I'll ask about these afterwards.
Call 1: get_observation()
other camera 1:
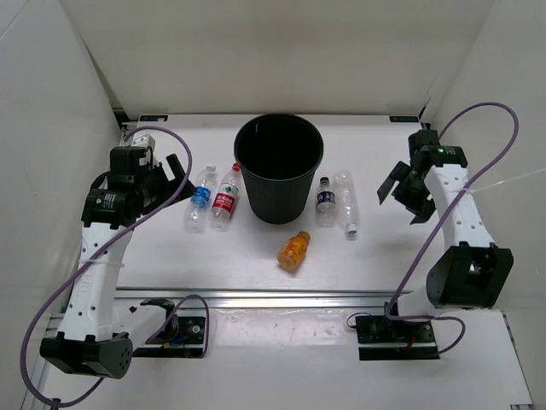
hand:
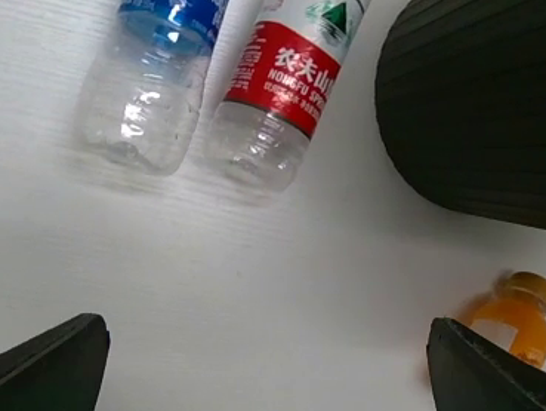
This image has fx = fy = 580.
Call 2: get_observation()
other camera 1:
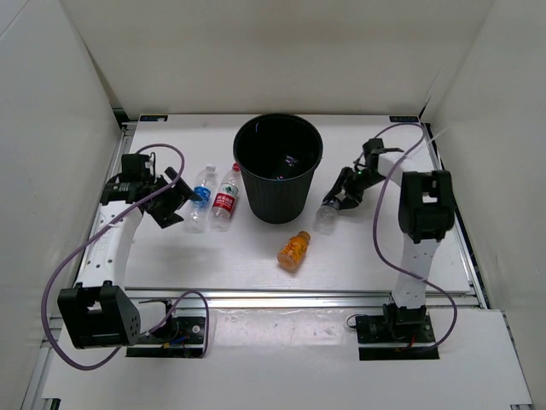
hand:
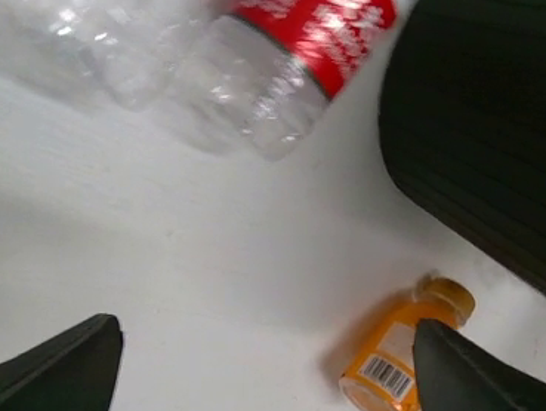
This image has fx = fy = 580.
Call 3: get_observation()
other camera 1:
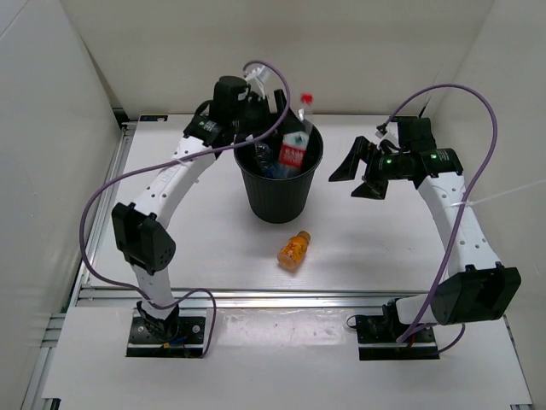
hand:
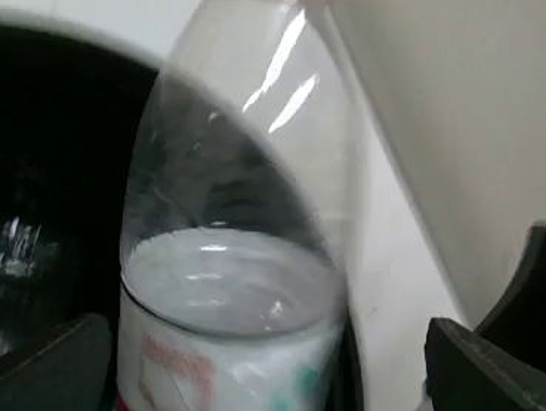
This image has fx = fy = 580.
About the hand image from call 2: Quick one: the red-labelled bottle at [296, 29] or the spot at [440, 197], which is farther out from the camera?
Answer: The spot at [440, 197]
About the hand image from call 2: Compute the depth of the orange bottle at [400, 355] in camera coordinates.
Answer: 40.2cm
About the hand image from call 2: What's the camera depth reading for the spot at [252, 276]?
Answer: 35.9cm
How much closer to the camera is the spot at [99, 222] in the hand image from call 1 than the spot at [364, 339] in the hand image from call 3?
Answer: 23.7cm
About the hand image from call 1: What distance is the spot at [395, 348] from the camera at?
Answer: 45.5cm
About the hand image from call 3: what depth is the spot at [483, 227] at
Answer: 76.4cm
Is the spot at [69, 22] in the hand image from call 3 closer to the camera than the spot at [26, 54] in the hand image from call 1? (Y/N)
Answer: N
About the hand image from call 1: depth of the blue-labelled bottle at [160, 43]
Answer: 34.7cm
